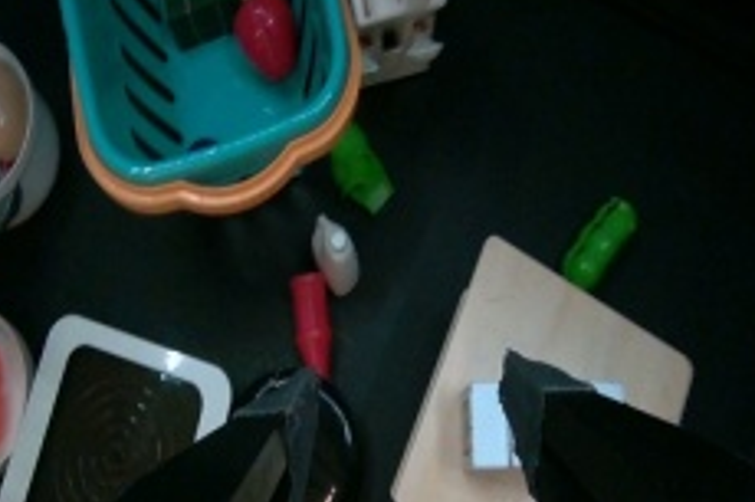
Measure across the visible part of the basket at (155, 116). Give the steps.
Real size ≈ 19.0 cm
Edge pixels: (75, 67), (351, 30)
Size in the image = sqrt((351 - 75)^2 + (67 - 30)^2) = 278 px
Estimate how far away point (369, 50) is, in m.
0.448
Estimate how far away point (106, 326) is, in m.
0.421
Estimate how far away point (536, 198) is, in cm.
47.7
